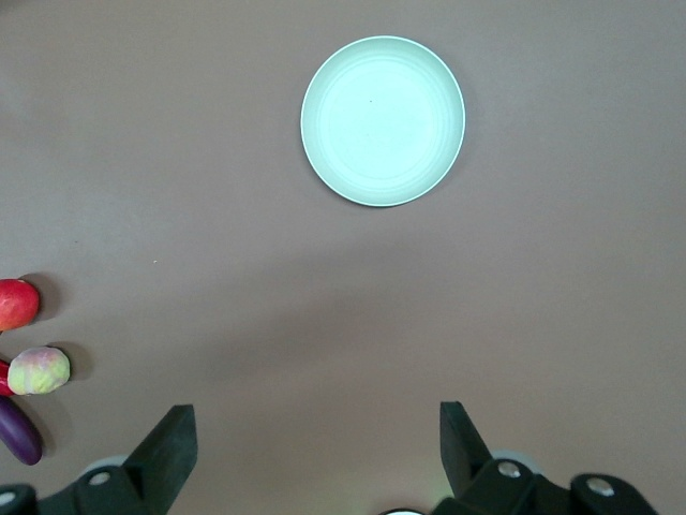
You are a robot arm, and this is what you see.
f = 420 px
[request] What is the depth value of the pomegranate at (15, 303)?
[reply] 0.604 metres
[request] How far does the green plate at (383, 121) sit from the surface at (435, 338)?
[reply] 0.331 metres
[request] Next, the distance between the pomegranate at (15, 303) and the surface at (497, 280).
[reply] 0.713 metres
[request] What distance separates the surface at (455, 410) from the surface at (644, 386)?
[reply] 0.670 metres
